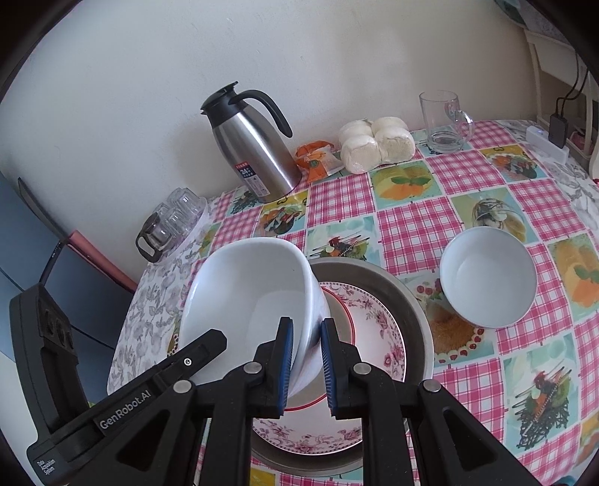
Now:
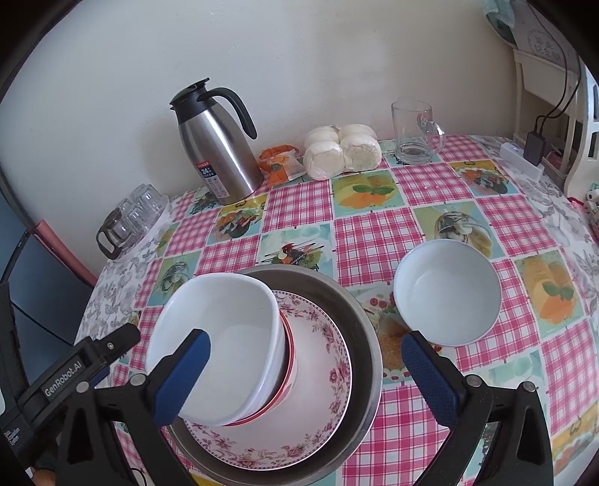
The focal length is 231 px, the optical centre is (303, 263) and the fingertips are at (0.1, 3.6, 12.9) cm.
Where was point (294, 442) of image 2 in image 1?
[350, 426]
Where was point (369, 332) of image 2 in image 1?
[420, 317]
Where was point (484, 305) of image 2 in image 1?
[522, 289]
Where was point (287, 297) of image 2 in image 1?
[341, 287]
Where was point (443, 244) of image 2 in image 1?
[482, 232]
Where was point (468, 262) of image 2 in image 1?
[505, 248]
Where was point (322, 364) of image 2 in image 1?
[377, 350]
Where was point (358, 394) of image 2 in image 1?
[412, 376]
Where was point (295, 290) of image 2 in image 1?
[348, 280]
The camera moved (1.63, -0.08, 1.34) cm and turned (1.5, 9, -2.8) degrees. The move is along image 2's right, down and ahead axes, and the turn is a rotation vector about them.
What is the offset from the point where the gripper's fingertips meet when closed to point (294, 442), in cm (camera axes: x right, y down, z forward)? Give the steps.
Match in image 1: (350, 426)
Lens distortion: too large to triangulate
Estimated depth ≈ 15.1 cm
Right of the camera ≈ -0.8 cm
Down from the camera ≈ 15.1 cm
From the fingertips = (right, down, depth) − fingertips = (-0.8, 15.1, 15.1) − (0.1, 3.6, 12.9) = (-0.9, 11.5, 2.2) cm
Would closing now pinch that exact spot? no
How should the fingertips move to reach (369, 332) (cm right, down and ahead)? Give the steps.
Match in image 1: (420, 317)
Lens distortion: too large to triangulate
Estimated depth ≈ 17.8 cm
Right of the camera ≈ 5.4 cm
Down from the camera ≈ 5.7 cm
From the fingertips = (right, down, depth) − fingertips = (5.4, 5.7, 17.8) − (0.1, 3.6, 12.9) = (5.3, 2.1, 4.9) cm
Would closing now pinch that exact spot? no
